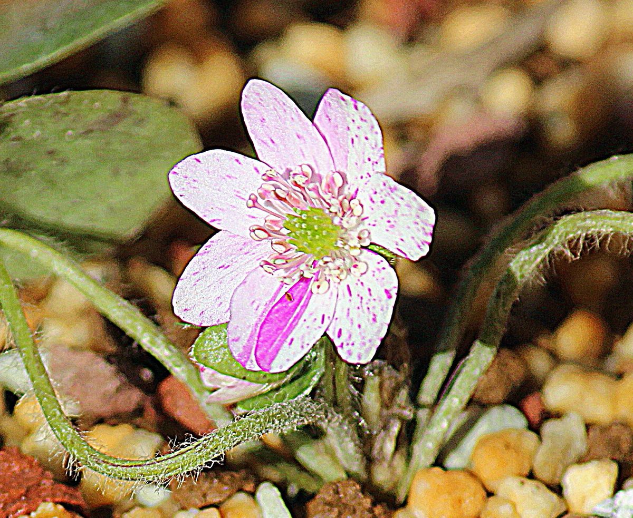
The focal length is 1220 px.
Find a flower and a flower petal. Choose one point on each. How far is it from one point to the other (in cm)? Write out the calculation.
Flower: pixel (298, 231), depth ~ 10.5 cm
Flower petal: pixel (364, 310), depth ~ 10.0 cm
Gap across the image ~ 0.9 cm
Depth gap = 10.5 - 10.0 = 0.5 cm
Total distance = sqrt(gap across the image**2 + depth gap**2) = sqrt(0.9**2 + 0.5**2) = 1.0 cm
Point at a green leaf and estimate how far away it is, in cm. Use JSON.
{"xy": [224, 359], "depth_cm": 10.6}
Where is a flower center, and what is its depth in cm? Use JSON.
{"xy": [309, 226], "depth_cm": 10.5}
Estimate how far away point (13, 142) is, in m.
0.133
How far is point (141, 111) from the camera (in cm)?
13.7
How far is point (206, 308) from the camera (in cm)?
10.5
